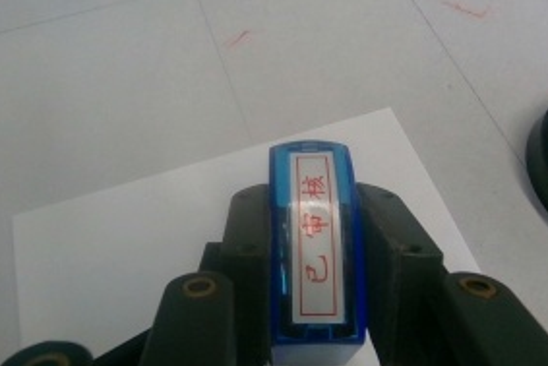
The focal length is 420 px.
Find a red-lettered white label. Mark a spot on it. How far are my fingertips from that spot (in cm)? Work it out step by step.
Where the fingertips would meet: at (307, 229), depth ~ 11.2 cm
Red-lettered white label: at (312, 181), depth ~ 9.2 cm
Forward = object depth - fingertip depth = 9.2 - 11.2 = -2.0 cm
Right of the fingertips ~ 0.0 cm
Down from the fingertips ~ -1.2 cm
Distance = sqrt(forward**2 + right**2 + down**2) = sqrt((-2.0)**2 + 0.0**2 + (-1.2)**2) = 2.3 cm
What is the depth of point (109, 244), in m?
0.145
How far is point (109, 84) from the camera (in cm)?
17.4
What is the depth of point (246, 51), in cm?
17.9
